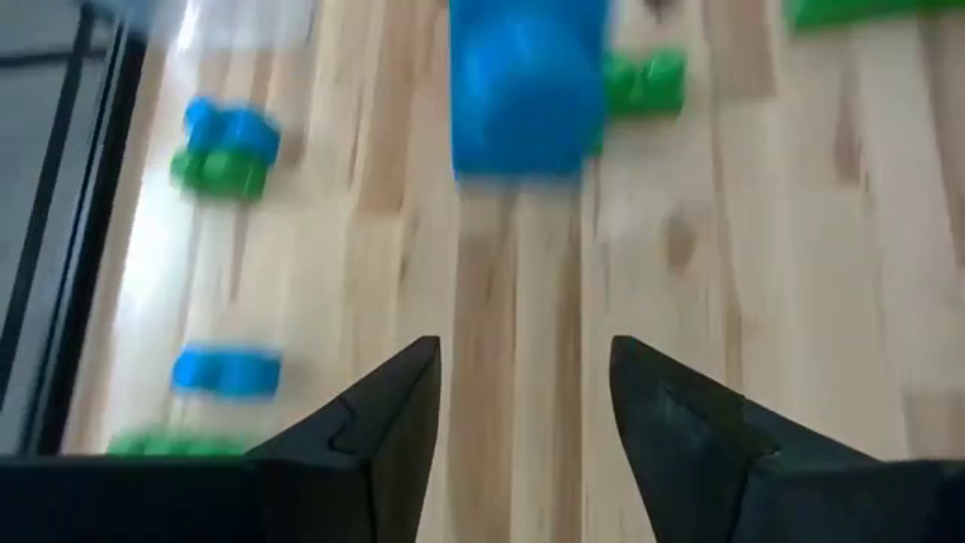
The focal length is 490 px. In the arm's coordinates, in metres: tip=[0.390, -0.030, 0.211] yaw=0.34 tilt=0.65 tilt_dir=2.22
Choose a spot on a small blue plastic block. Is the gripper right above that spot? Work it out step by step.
Small blue plastic block: at (229, 371)
Spot straight below the gripper: (579, 391)
Offset right in the image ≈ -0.229 m
Offset up in the image ≈ 0.013 m
Image right, in the arm's axes = (cos(yaw), sin(yaw)) = (cos(0.34), sin(0.34)) = (0.943, 0.333)
Image up, in the arm's axes = (-sin(yaw), cos(yaw)) = (-0.333, 0.943)
Move = offset right × image right + offset up × image up = -0.229 × (0.943, 0.333) + 0.013 × (-0.333, 0.943) = (-0.220, -0.064) m
Goal = tip + move = (0.390, -0.030) + (-0.220, -0.064) = (0.170, -0.094) m
Distance to move = √((-0.220)² + (-0.064)²) = 0.229 m
Lined up (within 0.02 m)? 0.229 ≥ 0.02, so no
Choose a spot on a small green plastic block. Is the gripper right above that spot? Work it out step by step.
Small green plastic block: at (226, 174)
Spot straight below the gripper: (579, 391)
Offset right in the image ≈ -0.253 m
Offset up in the image ≈ 0.161 m
Image right, in the arm's axes = (cos(yaw), sin(yaw)) = (cos(0.34), sin(0.34)) = (0.943, 0.333)
Image up, in the arm's axes = (-sin(yaw), cos(yaw)) = (-0.333, 0.943)
Move = offset right × image right + offset up × image up = -0.253 × (0.943, 0.333) + 0.161 × (-0.333, 0.943) = (-0.292, 0.068) m
Goal = tip + move = (0.390, -0.030) + (-0.292, 0.068) = (0.098, 0.038) m
Distance to move = √((-0.292)² + 0.068²) = 0.300 m
Lined up (within 0.02 m)? 0.300 ≥ 0.02, so no
